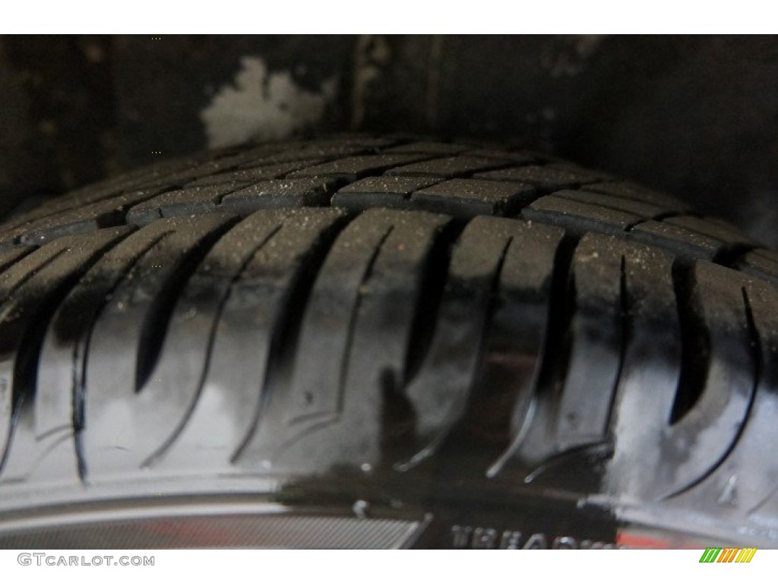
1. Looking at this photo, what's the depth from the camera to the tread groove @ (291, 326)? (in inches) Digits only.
9.4
